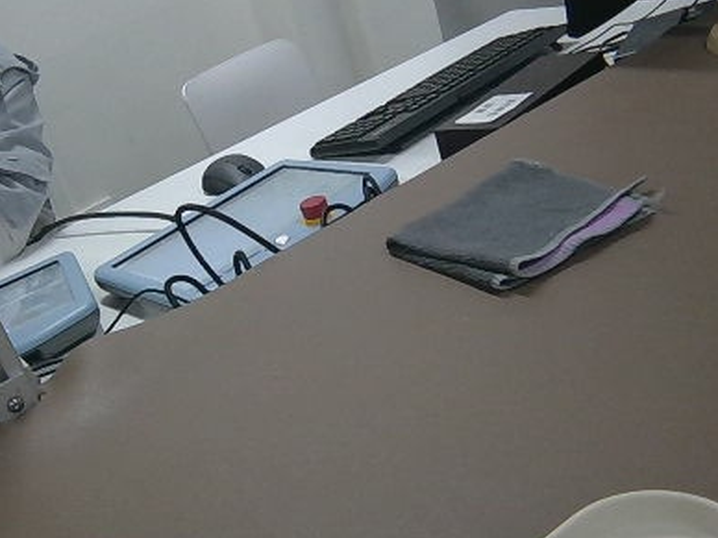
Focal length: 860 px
quick check: the spot at 511,143 or the spot at 237,161 closer to cam? -> The spot at 511,143.
What's the distance to the spot at 41,23 from the camera position? -> Around 2313 millimetres.
What depth does the camera see the spot at 300,172 at? -> Around 1042 millimetres.
Distance from the spot at 235,158 to the spot at 237,161? -> Around 8 millimetres.
distance the spot at 41,23 and the spot at 511,143 -> Around 1979 millimetres.
Give the depth of the spot at 393,525 relative to the camera. -> Around 345 millimetres.
How far is the spot at 300,172 away from the spot at 393,525? -> Around 736 millimetres.
Does the spot at 308,503 lie beyond 700 millimetres of the camera? -> No.
